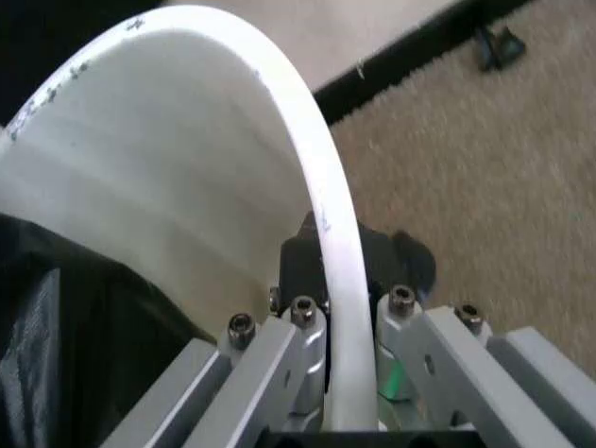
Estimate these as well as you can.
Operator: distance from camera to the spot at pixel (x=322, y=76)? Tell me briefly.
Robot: 0.391 m, roughly.
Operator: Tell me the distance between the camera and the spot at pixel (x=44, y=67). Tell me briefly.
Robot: 0.247 m, roughly.
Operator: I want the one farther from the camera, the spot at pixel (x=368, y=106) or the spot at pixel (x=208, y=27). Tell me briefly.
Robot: The spot at pixel (x=368, y=106) is more distant.
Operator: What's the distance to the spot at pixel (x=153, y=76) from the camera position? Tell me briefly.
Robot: About 0.162 m from the camera.
